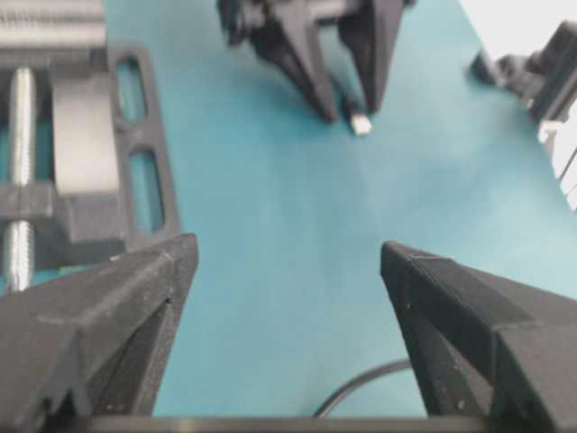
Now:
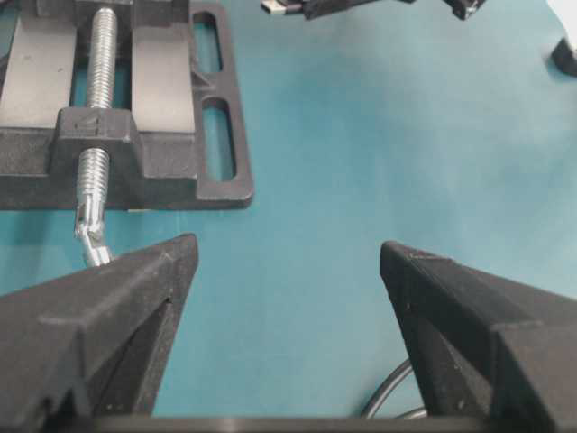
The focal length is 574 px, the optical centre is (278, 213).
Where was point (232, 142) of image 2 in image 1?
[160, 189]
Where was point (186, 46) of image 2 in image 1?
[107, 98]
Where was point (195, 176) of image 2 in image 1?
[122, 233]
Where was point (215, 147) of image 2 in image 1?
[144, 196]
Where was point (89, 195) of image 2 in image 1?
[15, 272]
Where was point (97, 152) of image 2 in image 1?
[22, 225]
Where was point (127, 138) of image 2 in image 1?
[50, 210]
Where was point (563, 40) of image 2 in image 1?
[480, 52]
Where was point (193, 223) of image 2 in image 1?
hidden
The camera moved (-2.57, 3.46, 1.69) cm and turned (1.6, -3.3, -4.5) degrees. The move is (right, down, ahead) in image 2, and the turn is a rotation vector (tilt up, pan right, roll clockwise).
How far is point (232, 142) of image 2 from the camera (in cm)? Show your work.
In image 1: (160, 189)
Lens distortion: small
Without the rotation = (160, 189) rotated by (-1.6, 3.3, 4.5) degrees = (196, 197)
Disparity in y = 197 − 142 = 55 px
Pixels from centre = 197 − 213 = -16 px
Depth = (focal length × move down − pixels from centre × move ahead) / disparity = (574 × 3.46 − (-16) × 1.69) / 55 = (1986.04 − (-27.04)) / 55 = 2013.08 / 55 = 36.6 cm
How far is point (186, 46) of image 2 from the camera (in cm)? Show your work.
In image 1: (107, 98)
Lens distortion: small
Without the rotation = (107, 98) rotated by (-1.6, 3.3, 4.5) degrees = (152, 105)
Disparity in y = 105 − 46 = 59 px
Pixels from centre = 105 − 213 = -108 px
Depth = (focal length × move down − pixels from centre × move ahead) / disparity = (574 × 3.46 − (-108) × 1.69) / 59 = (1986.04 − (-182.52)) / 59 = 2168.56 / 59 = 36.8 cm
